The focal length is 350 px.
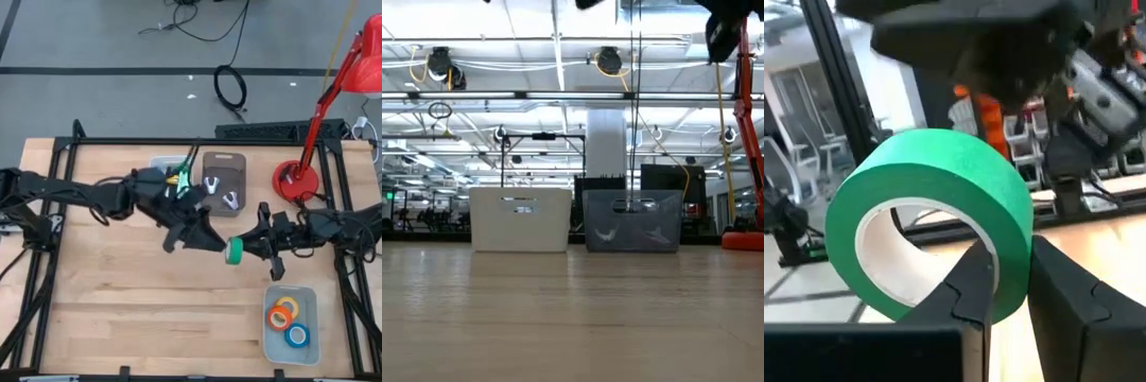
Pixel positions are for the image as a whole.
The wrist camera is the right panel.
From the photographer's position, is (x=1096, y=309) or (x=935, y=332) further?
(x=1096, y=309)

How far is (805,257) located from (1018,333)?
542mm

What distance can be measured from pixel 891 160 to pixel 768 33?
525.9cm

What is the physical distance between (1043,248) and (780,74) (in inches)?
201.79

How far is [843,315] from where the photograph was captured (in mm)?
2075

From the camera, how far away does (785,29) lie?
4412mm

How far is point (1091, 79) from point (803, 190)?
381.0cm

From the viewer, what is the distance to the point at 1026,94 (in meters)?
0.165

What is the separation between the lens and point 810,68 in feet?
14.669

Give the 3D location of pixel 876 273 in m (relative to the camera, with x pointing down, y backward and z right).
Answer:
(0.028, -0.118, -0.026)

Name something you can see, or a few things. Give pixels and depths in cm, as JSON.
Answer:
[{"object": "roll", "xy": [935, 219], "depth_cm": 79.5}]

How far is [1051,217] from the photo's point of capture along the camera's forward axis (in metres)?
0.658

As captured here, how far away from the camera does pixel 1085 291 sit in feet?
0.224

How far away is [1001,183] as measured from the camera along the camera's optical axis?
96 mm

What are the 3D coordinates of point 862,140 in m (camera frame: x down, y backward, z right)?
(-0.092, -0.641, -0.169)

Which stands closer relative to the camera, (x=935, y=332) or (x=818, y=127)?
(x=935, y=332)

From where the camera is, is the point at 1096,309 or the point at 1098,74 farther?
the point at 1098,74

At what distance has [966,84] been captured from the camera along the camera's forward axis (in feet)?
0.482
